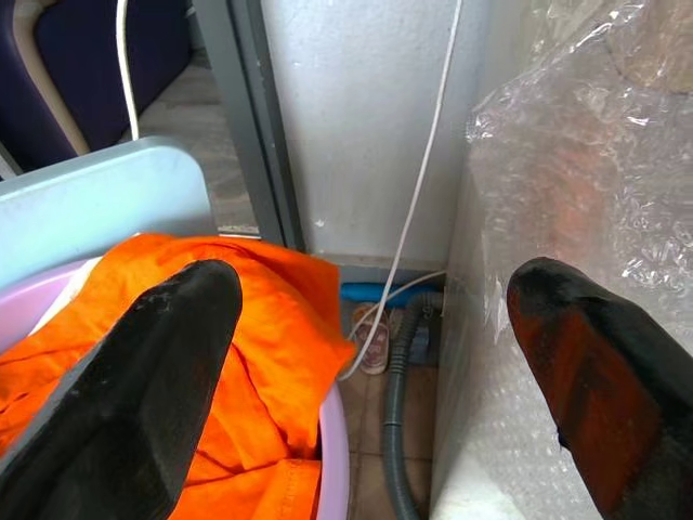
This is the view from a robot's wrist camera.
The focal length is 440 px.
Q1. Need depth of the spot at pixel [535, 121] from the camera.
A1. 15 cm, roughly.

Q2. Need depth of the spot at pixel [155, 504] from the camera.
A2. 6 cm, roughly.

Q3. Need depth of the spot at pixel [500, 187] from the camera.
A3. 19 cm, roughly.

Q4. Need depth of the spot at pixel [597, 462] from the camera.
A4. 7 cm, roughly.

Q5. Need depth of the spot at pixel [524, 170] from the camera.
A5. 17 cm, roughly.

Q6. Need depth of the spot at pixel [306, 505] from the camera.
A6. 23 cm, roughly.

